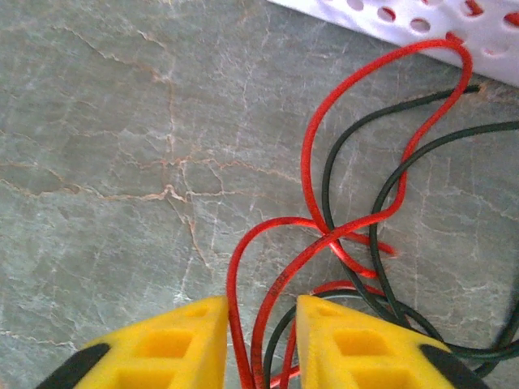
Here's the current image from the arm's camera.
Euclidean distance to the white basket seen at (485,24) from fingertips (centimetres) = 12.8
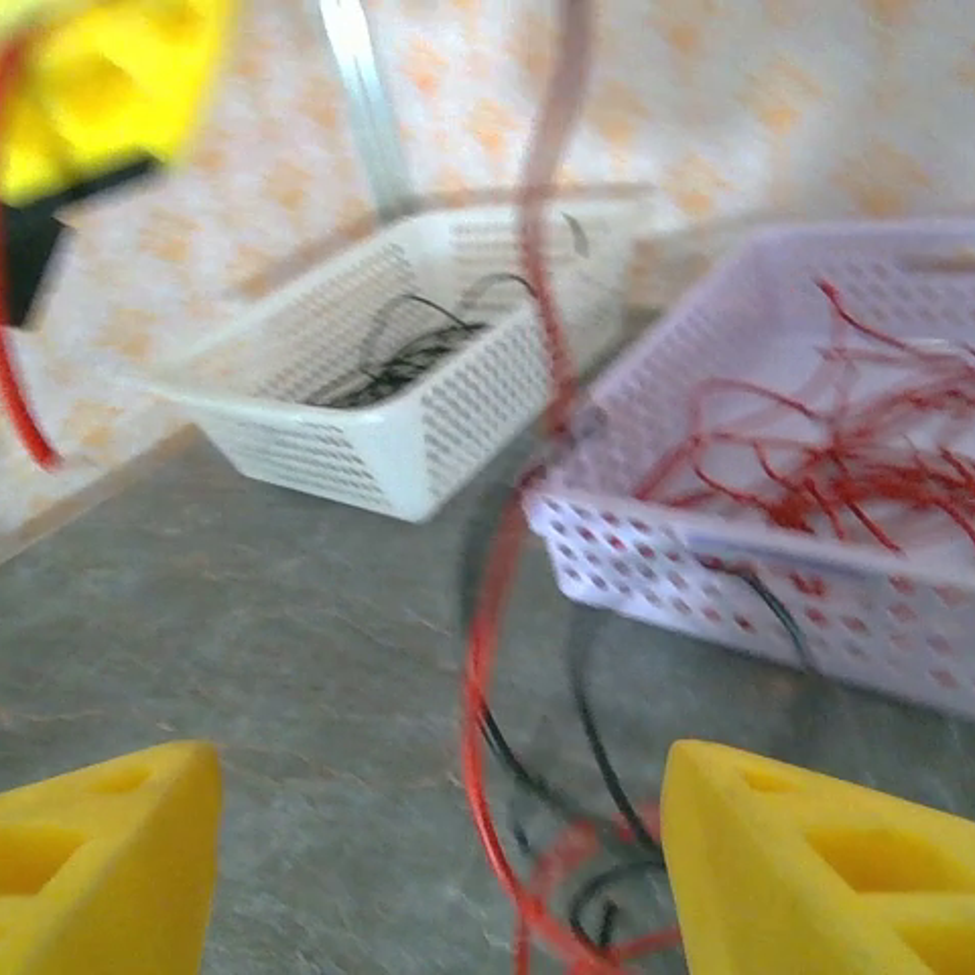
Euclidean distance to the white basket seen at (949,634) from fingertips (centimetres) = 26.2
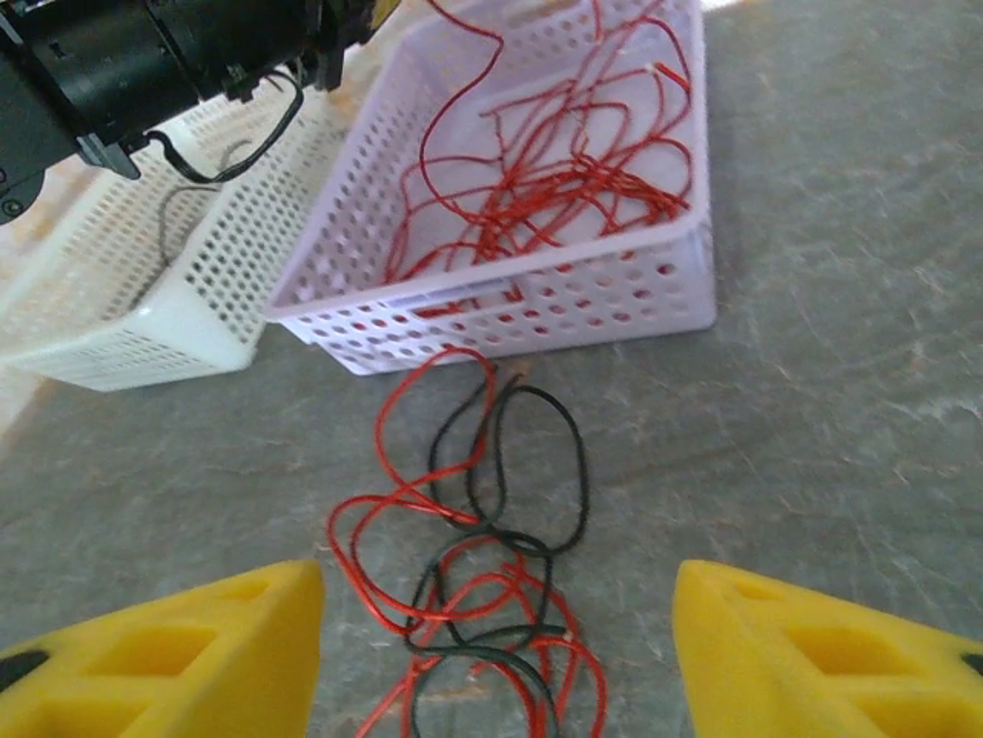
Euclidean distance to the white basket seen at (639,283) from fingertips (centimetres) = 21.2
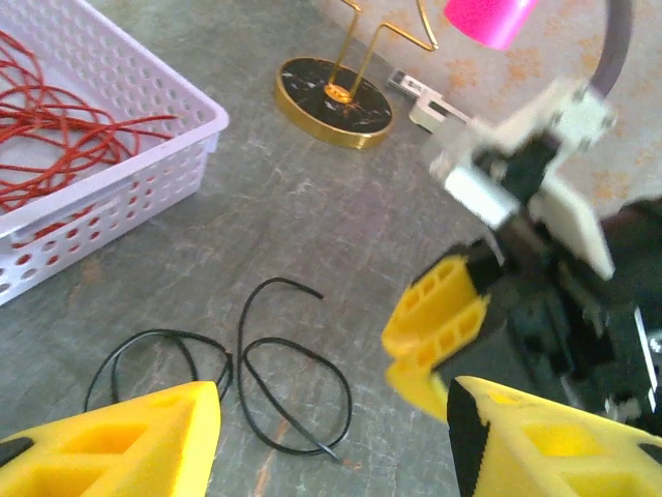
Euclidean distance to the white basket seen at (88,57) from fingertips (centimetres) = 37.3
